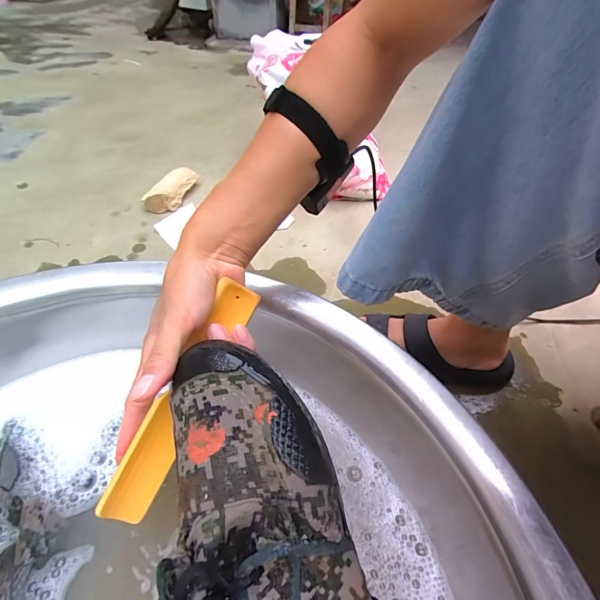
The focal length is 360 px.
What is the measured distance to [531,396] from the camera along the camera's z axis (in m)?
0.541

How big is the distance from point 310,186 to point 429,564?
1.139 feet

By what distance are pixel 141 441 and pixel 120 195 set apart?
73.8 centimetres

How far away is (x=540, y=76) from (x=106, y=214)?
0.838 meters

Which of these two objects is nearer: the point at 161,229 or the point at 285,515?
the point at 285,515

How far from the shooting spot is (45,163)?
963mm

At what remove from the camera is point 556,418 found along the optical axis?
0.520 m

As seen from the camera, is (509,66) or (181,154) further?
(181,154)

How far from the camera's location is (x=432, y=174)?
0.899ft

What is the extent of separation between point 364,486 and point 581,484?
1.025 feet

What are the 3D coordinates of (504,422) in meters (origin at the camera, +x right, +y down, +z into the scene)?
(0.291, 0.174, 0.515)

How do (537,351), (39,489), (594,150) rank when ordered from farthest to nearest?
1. (537,351)
2. (39,489)
3. (594,150)

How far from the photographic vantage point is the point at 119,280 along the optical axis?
1.345ft

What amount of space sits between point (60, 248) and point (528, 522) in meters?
0.839

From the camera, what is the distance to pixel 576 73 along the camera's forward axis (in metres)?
0.193

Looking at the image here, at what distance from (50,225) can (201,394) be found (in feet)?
2.466

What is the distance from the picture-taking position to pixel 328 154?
1.064 feet

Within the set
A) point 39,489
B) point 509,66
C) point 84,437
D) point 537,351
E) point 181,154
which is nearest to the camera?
point 509,66

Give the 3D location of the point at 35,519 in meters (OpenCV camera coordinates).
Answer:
(-0.237, 0.197, 0.325)

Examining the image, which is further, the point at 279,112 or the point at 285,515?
the point at 279,112

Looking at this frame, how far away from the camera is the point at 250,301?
0.320 metres

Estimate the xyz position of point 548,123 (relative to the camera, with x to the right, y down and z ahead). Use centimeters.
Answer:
(14.8, -10.6, 21.6)

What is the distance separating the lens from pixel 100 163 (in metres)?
0.989
